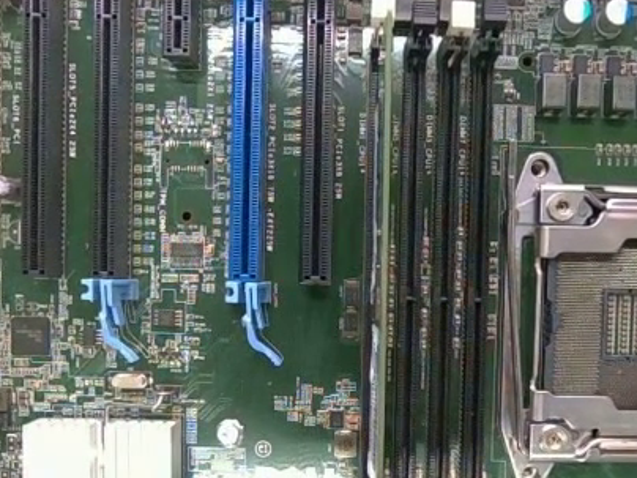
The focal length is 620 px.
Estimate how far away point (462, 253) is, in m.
0.189
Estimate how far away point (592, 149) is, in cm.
18.9
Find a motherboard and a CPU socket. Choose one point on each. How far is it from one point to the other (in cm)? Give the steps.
Motherboard: at (284, 216), depth ≈ 18.9 cm
CPU socket: at (634, 339), depth ≈ 18.9 cm
Offset across the image ≈ 11.3 cm
Depth offset = 18.9 - 18.9 = 0.0 cm
Total distance = √(offset across the image² + depth offset²) = √(11.3² + 0.0²) = 11.3 cm
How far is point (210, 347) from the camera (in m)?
0.190
